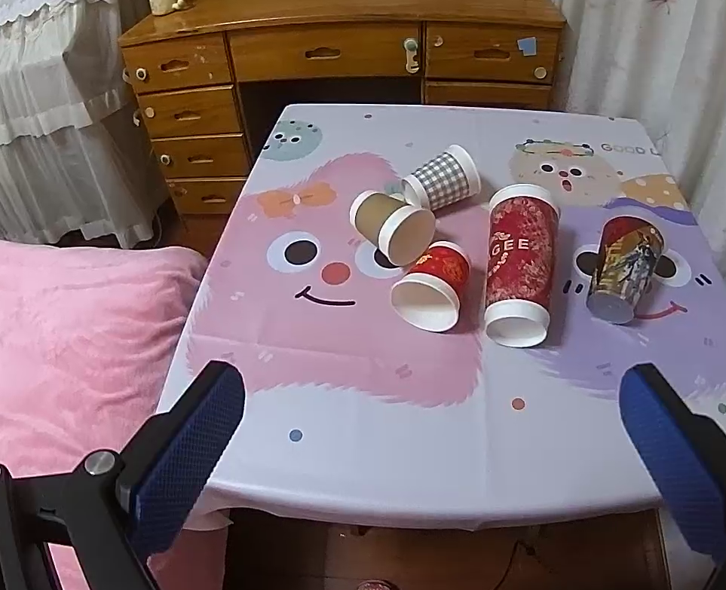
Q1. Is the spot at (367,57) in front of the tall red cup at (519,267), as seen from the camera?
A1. no

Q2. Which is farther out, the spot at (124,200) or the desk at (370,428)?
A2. the spot at (124,200)

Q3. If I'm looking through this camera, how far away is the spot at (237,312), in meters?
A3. approximately 0.562 meters

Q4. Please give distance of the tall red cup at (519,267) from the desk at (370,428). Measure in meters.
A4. approximately 0.237 meters

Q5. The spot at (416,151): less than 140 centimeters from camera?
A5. yes

